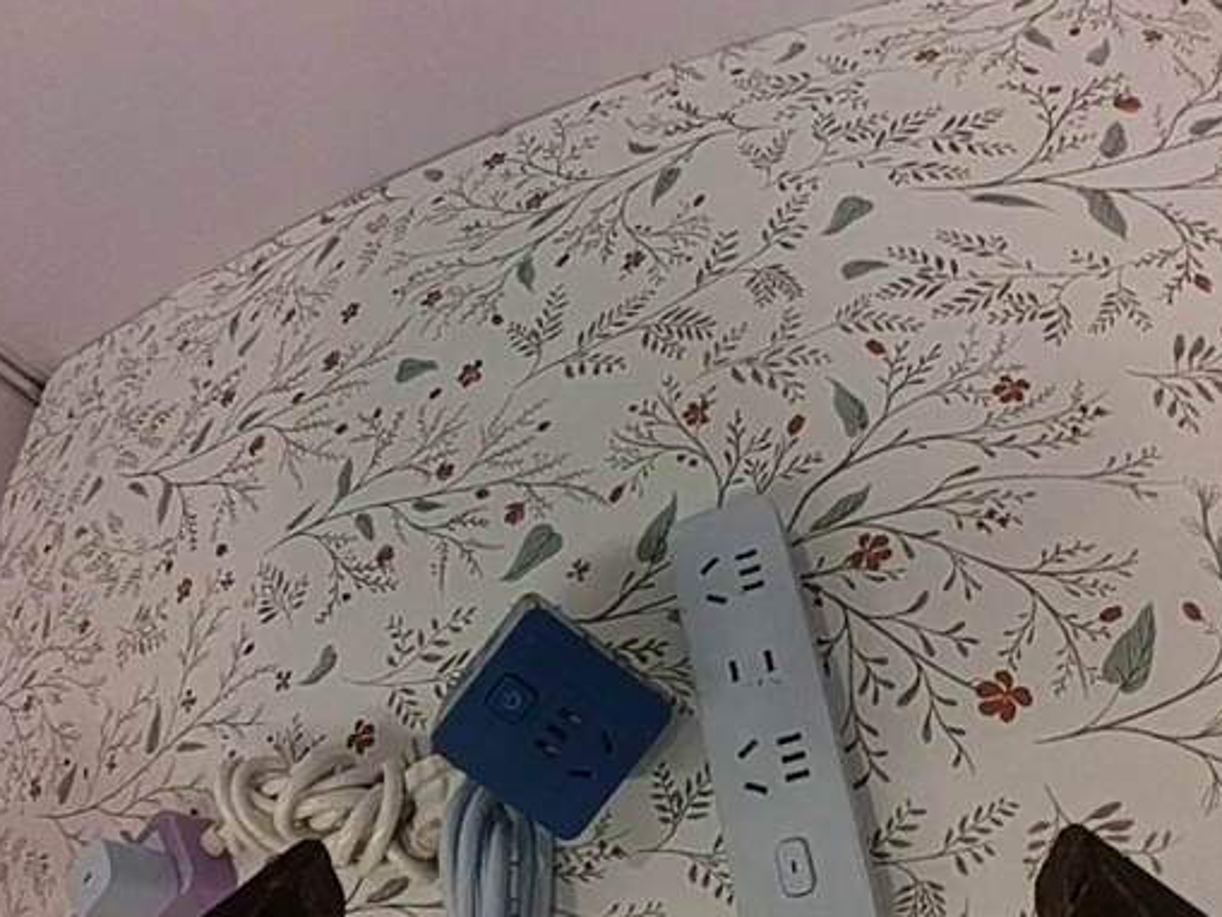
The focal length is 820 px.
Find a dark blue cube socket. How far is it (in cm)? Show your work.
Location: (546, 721)
Opposite edges: (473, 662), (621, 781)
Apparent size = sqrt((621 - 473)^2 + (781 - 662)^2) = 190 px
True size: about 6.1 cm
Depth = focal length * true size / apparent size = 820 * 6.1 / 190 = 26.3 cm
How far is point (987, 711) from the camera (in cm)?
26.3
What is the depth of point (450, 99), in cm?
53.5
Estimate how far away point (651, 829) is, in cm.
28.5
